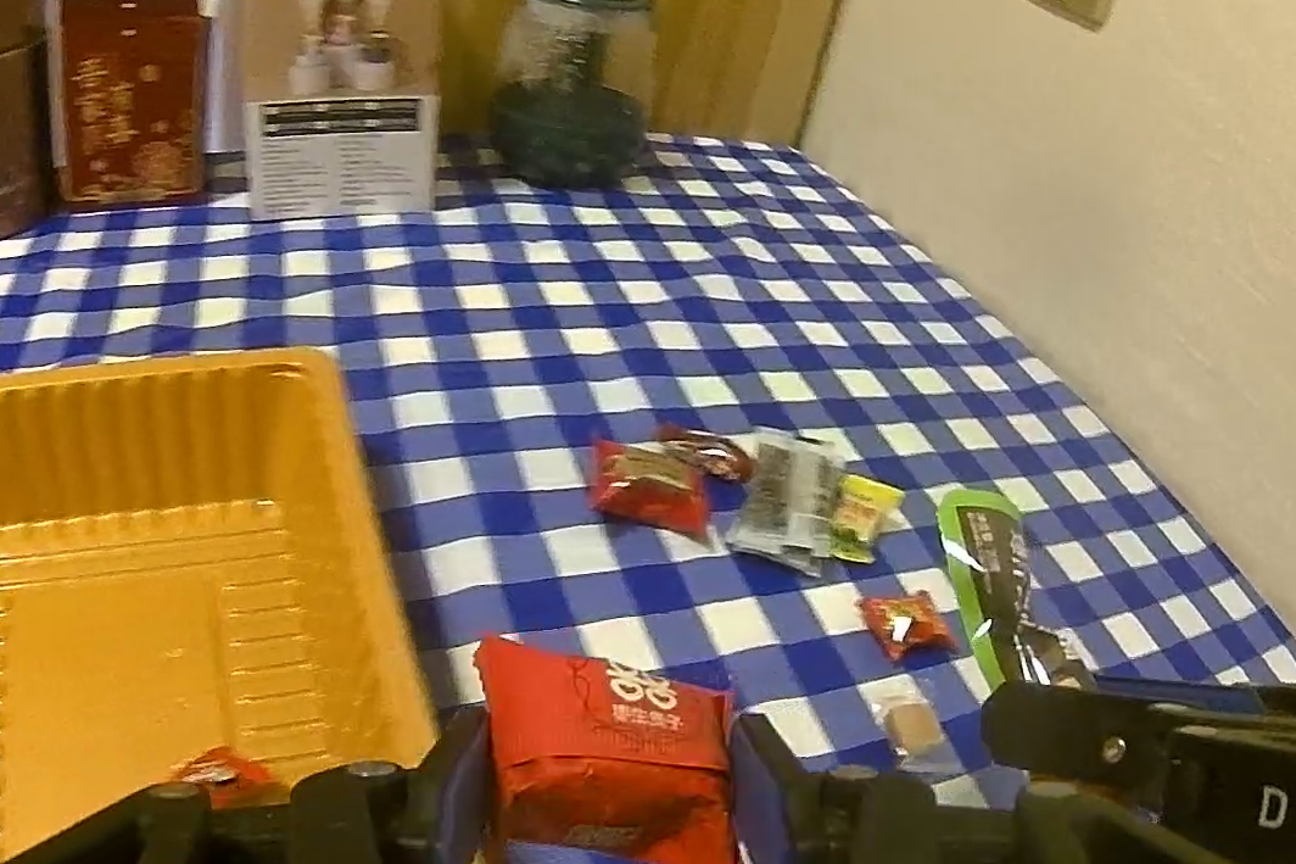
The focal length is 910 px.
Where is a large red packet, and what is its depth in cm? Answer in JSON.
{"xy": [603, 753], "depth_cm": 14.0}
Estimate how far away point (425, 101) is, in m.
0.571
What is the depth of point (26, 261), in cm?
50.9
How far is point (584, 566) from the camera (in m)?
0.406
